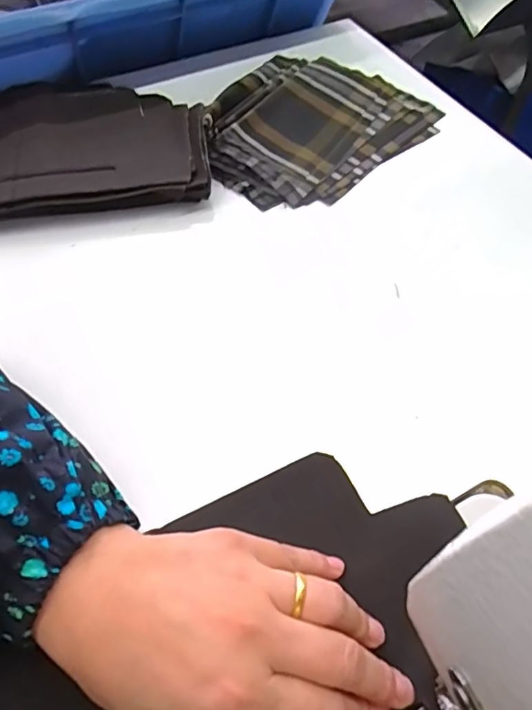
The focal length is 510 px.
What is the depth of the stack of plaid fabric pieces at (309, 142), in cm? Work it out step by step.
Opposite edges: (204, 117), (443, 117)
Real span ≈ 22.6 cm
Span in the image = 443 - 204 = 239 px
Distance from the camera = focal length * real span / span in the image = 510 * 22.6 / 239 = 48.2 cm
